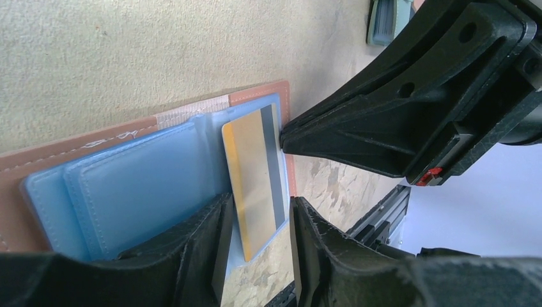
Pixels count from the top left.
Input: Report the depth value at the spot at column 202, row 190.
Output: 14.0 cm.
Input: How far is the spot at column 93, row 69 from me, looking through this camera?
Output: 9.6 cm.
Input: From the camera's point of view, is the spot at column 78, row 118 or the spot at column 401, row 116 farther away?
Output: The spot at column 401, row 116.
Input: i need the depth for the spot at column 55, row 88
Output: 8.8 cm.
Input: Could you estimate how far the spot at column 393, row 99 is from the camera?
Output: 13.8 cm.
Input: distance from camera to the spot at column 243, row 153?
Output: 15.6 cm.
